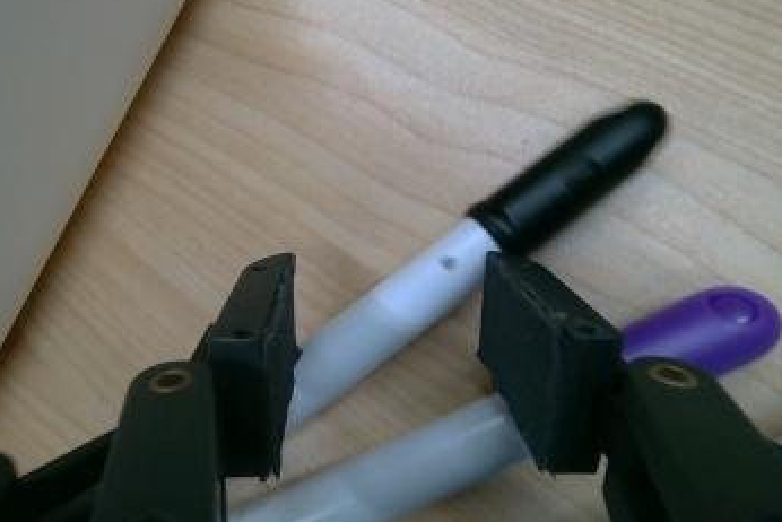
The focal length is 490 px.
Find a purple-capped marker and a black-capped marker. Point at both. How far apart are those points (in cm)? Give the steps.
Purple-capped marker: at (710, 324), depth ≈ 9.8 cm
Black-capped marker: at (570, 177), depth ≈ 11.0 cm
Difference across the image ≈ 3.9 cm
Depth difference = 11.0 - 9.8 = 1.2 cm
Total distance = √(difference across the image² + depth difference²) = √(3.9² + 1.2²) = 4.1 cm
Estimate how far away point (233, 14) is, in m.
0.142
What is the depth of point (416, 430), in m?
0.111
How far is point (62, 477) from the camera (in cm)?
6.3
